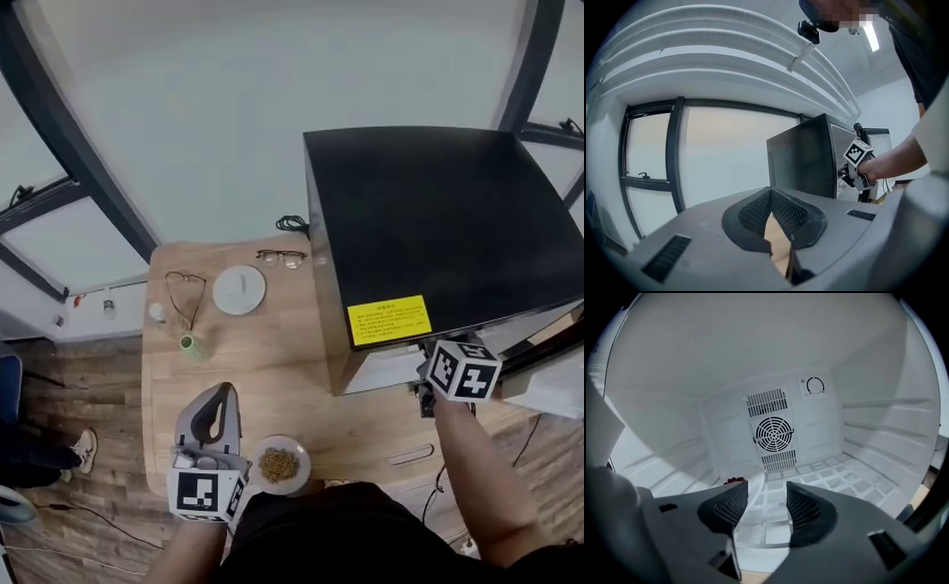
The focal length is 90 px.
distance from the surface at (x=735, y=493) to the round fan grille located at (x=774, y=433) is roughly 14.1 centimeters
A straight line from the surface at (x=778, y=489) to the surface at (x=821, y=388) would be 23.6 centimeters long.
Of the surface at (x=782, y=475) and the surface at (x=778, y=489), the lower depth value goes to the surface at (x=778, y=489).
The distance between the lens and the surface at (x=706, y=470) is 17.5 centimeters.
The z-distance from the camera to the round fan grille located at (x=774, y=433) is 19.0 centimeters.
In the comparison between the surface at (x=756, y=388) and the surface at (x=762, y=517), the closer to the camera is the surface at (x=762, y=517).
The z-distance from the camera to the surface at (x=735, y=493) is 7.5 centimeters.
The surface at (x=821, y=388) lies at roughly 16.4 centimeters from the camera.
